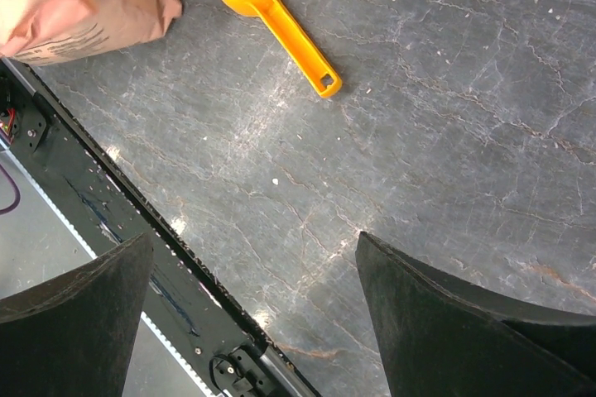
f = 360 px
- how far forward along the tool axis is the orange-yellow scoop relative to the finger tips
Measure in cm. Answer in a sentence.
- Along where the gripper points, the separation between its tips and the orange-yellow scoop is 26.4 cm.
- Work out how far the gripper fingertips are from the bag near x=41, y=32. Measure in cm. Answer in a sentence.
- The distance from the fingertips to the bag is 29.3 cm.
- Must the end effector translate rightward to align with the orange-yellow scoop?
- yep
